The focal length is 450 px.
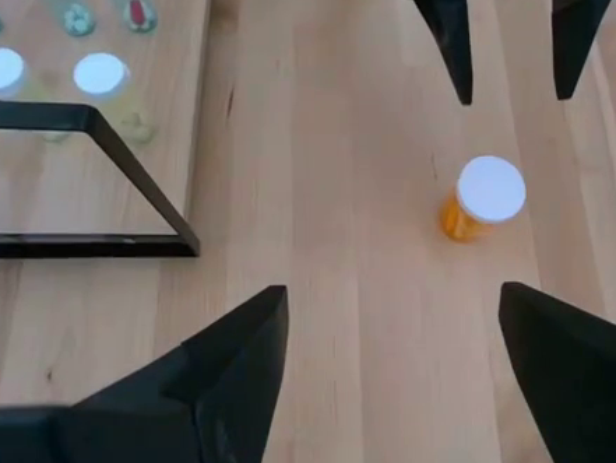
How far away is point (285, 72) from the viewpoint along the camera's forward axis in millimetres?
389

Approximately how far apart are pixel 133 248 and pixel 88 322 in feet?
0.20

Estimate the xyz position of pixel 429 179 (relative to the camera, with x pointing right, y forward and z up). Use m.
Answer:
(0.099, 0.358, 0.042)

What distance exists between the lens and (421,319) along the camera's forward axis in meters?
0.33

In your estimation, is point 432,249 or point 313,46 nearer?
point 432,249

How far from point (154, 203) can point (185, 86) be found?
0.13 metres

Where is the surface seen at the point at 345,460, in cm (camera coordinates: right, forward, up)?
(2.6, 30.0, -15.2)

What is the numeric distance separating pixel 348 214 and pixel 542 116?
195 millimetres

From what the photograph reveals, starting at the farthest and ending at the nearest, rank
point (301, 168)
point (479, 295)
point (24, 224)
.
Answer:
1. point (301, 168)
2. point (479, 295)
3. point (24, 224)

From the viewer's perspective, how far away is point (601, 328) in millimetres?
76

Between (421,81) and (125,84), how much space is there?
0.24 metres

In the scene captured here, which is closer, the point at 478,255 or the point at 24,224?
the point at 24,224

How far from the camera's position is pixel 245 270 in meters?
0.34

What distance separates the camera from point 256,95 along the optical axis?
38.2cm

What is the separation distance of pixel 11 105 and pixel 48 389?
0.22 m

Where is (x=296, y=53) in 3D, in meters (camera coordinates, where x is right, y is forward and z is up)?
(-0.009, 0.394, 0.154)

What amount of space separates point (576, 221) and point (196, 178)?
305 mm

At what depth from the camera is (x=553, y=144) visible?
1.197ft

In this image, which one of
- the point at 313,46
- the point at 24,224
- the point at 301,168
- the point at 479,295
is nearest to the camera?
the point at 24,224

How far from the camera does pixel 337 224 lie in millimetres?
348

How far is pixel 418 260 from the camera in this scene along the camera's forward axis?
0.34 m

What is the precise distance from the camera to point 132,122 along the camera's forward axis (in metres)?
0.32
